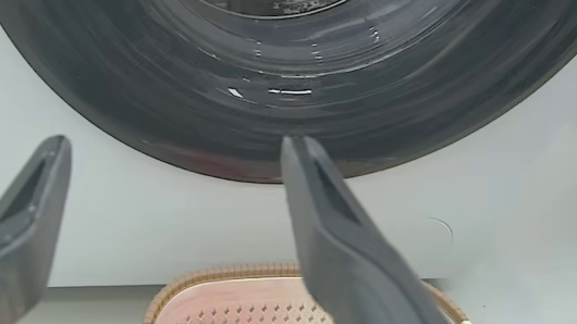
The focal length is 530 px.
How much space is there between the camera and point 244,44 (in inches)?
17.63

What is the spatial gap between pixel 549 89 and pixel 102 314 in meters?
0.513

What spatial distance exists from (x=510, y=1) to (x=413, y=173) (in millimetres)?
186

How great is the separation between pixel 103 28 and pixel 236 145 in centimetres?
15.0

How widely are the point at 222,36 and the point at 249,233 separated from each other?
0.231 metres

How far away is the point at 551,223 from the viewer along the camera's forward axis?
0.932m

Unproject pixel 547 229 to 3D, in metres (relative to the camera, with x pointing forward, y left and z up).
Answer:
(0.916, -0.391, -0.104)

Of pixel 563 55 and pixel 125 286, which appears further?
pixel 125 286

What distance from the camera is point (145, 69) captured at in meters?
0.416

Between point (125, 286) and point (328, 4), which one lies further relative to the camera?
point (125, 286)

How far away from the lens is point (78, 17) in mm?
373

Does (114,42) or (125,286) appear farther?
(125,286)

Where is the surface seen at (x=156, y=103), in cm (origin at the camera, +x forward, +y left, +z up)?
(43.0, 10.8, 4.8)

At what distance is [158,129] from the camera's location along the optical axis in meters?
0.442

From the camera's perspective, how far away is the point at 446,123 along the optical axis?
0.486 meters

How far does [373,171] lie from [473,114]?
93 millimetres

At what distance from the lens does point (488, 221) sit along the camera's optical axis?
646 millimetres

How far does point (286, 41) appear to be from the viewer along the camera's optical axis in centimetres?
45.8

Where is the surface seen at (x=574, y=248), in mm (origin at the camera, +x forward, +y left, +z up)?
(900, -422, -129)

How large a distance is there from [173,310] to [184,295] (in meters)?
0.024

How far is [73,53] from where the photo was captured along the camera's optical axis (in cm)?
38.5
